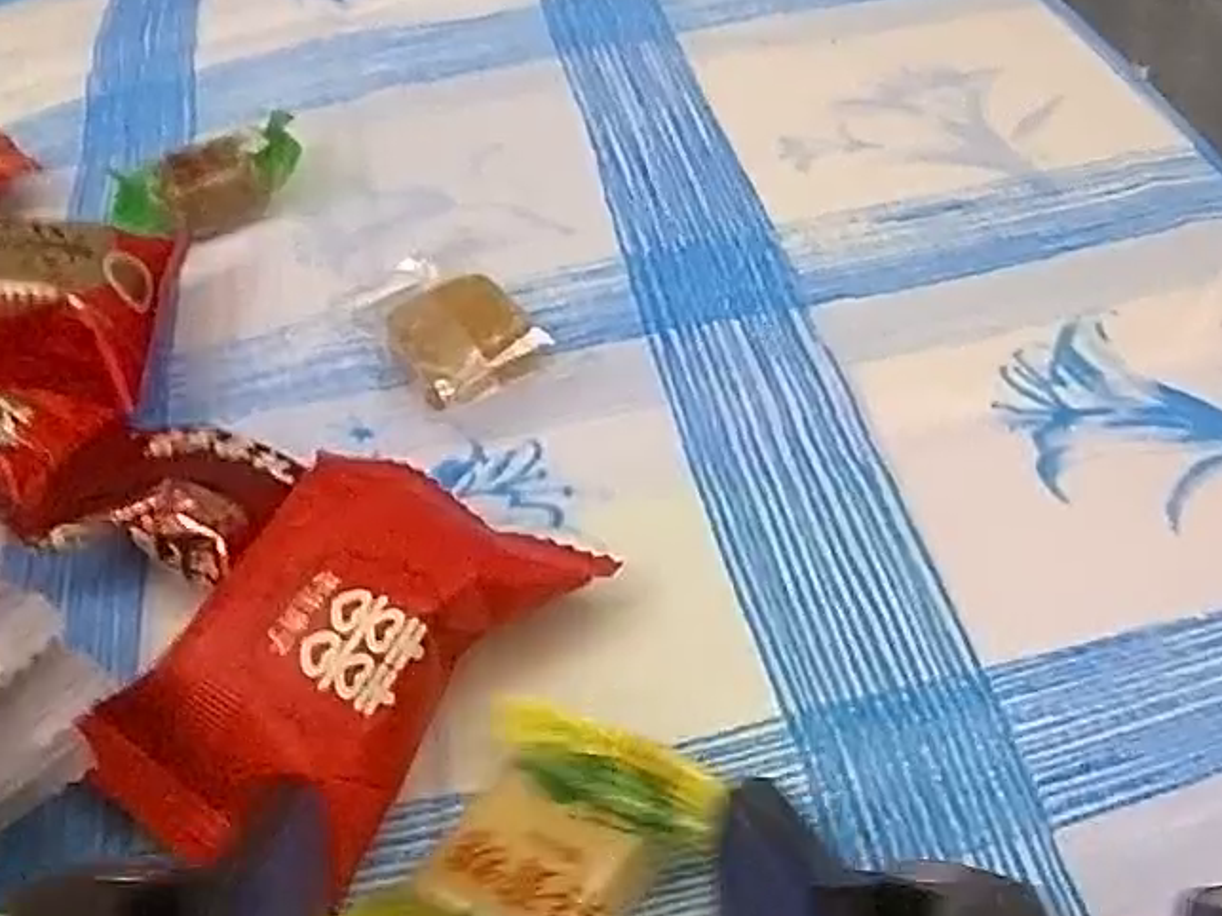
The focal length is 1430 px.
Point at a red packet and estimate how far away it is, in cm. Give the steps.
Position in the image: (314, 667)
Edge pixels: (232, 568), (424, 732)
Size in the image = √((424 − 232)² + (732 − 568)²) = 253 px
Physical size ≈ 3.4 cm
Depth = focal length × physical size ÷ size in the image = 1430 × 3.4 ÷ 253 = 19.2 cm
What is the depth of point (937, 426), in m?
0.222
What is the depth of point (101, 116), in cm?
33.8
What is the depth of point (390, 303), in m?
0.263
